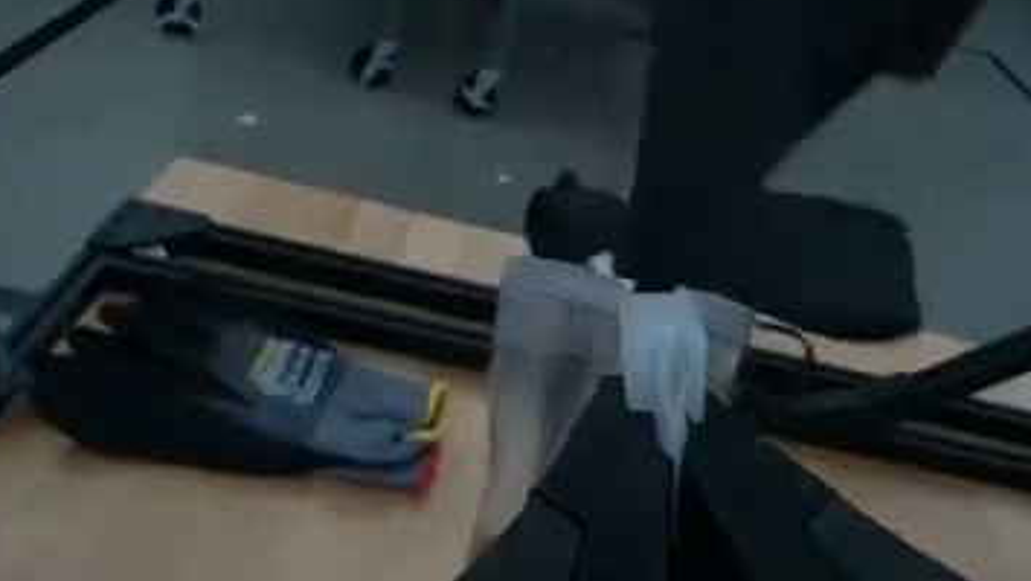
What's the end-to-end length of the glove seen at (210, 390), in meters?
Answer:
Roughly 0.217 m.
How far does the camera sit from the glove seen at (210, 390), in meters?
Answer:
Roughly 0.523 m.
